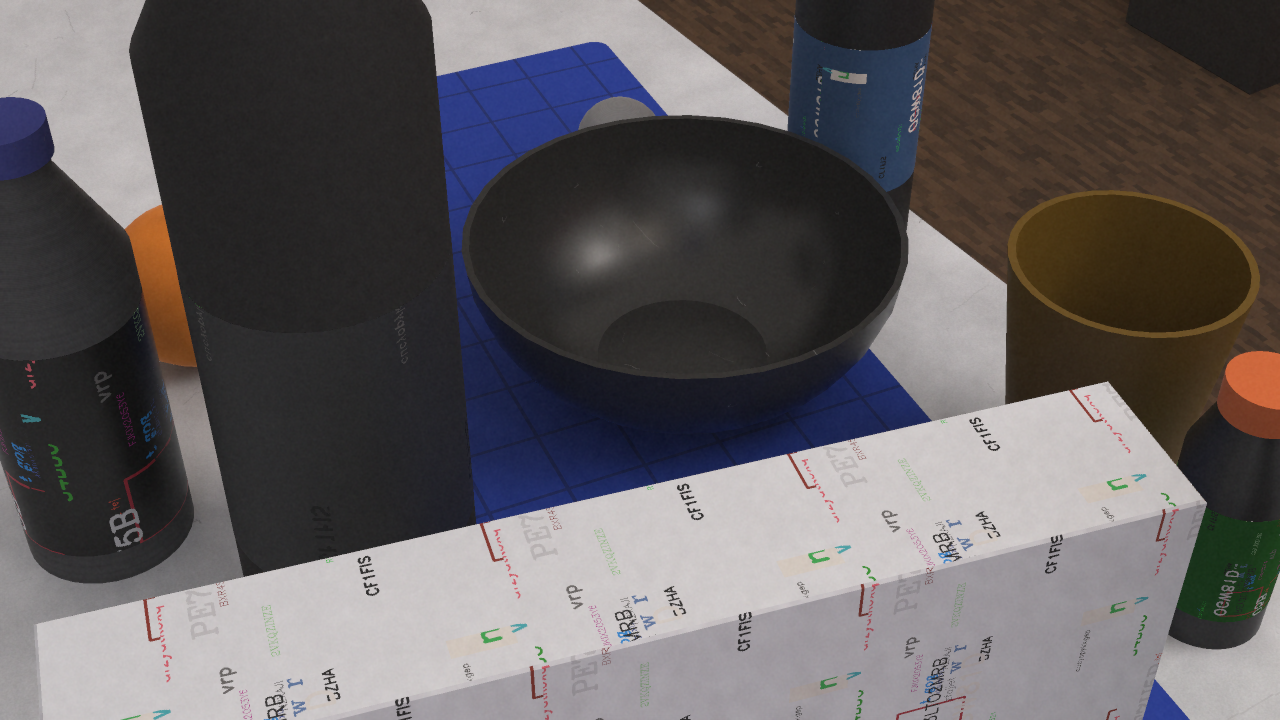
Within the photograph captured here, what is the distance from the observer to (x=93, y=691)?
37.9 centimetres

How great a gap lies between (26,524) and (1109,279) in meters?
0.427

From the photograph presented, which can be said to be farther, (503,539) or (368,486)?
(368,486)

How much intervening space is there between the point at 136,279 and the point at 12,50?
423mm

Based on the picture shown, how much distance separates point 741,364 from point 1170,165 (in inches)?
67.40

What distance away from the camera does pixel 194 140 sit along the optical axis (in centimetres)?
48.0

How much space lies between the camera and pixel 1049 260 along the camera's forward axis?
0.664 m

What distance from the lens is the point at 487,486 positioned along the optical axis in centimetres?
68.9

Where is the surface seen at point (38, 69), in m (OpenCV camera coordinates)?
(-0.331, -0.160, 0.941)

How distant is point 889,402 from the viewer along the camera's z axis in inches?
28.67

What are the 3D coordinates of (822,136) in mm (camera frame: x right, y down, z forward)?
(81, -100, 762)

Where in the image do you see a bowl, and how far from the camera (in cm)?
(684, 269), 78.5 cm

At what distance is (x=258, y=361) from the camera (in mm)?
528

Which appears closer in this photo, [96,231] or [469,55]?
[96,231]

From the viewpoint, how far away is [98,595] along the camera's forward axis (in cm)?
64.5

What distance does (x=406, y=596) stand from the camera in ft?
1.315

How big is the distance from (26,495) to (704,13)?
209.8 centimetres

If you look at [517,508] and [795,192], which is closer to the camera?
[517,508]
